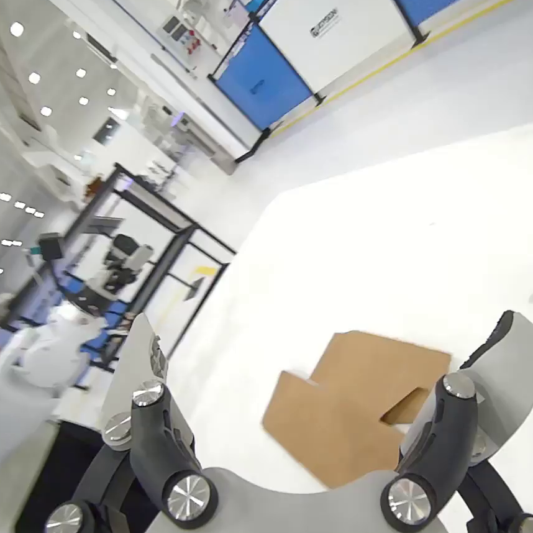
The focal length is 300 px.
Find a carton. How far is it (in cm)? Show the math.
Position in the image: (347, 412)
Opposite edges: (308, 472), (384, 336)
Size in pixels = √((384 − 308)² + (472 − 336)²) = 156 px
True size ≈ 16.2 cm
Depth = focal length × true size / size in pixels = 300 × 16.2 / 156 = 31.2 cm
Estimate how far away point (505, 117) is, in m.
1.31
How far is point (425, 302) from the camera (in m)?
0.31
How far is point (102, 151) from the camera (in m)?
4.56
